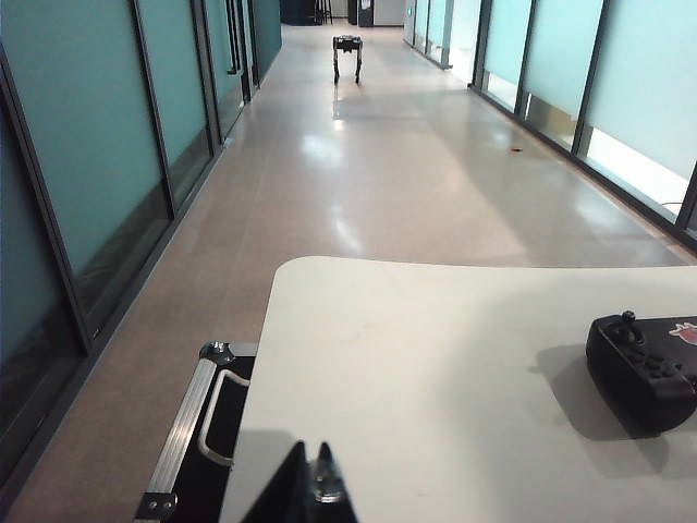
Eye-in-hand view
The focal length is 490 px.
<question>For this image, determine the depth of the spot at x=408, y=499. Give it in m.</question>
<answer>0.33 meters.</answer>
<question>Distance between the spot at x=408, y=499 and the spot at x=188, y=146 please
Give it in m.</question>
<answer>Roughly 2.52 meters in a straight line.</answer>
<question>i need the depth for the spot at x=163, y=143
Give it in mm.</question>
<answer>I'd estimate 2129 millimeters.</answer>
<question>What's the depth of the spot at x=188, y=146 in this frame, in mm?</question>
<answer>It's about 2554 millimeters away.</answer>
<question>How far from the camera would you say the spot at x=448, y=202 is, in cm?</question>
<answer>Around 255 centimeters.</answer>
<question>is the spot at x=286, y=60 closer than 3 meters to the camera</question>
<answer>no</answer>
